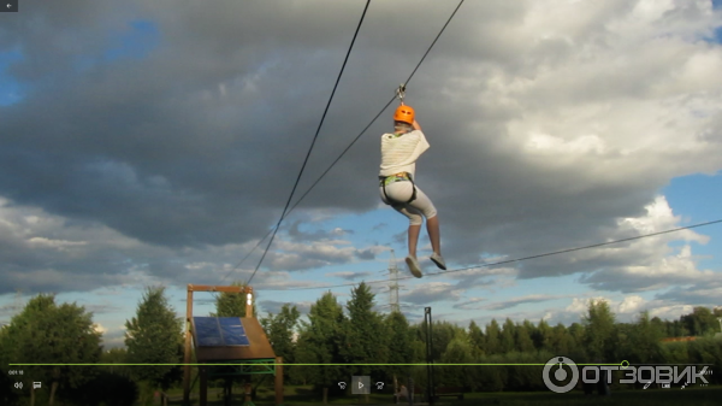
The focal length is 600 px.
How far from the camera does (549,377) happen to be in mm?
49094

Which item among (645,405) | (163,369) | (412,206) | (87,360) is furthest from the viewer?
(163,369)

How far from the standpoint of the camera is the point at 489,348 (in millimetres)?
79375

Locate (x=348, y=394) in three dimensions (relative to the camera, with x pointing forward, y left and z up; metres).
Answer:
(47.69, 1.00, -15.15)

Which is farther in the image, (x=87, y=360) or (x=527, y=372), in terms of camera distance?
(x=527, y=372)

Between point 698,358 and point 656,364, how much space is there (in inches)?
171

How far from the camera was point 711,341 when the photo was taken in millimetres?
50781

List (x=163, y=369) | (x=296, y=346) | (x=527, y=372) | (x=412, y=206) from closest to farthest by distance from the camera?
(x=412, y=206) → (x=163, y=369) → (x=296, y=346) → (x=527, y=372)

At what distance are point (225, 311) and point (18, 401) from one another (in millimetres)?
14902

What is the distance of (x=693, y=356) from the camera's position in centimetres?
5275

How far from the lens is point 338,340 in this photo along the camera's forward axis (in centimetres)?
4322

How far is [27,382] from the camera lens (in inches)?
1154

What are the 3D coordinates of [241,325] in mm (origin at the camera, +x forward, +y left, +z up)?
(27422, 5453, -5590)

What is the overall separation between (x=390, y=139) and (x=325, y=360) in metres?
36.1

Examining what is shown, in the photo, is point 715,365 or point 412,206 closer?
point 412,206

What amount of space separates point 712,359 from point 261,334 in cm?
4079

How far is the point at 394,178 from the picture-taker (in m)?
8.42

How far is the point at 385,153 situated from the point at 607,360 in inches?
2126

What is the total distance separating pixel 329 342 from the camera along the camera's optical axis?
4347 centimetres

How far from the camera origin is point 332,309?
1797 inches

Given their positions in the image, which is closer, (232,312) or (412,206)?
(412,206)

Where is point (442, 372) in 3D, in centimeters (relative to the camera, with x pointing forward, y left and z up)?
(5762, -777, -1624)

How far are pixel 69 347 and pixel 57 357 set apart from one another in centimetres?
71
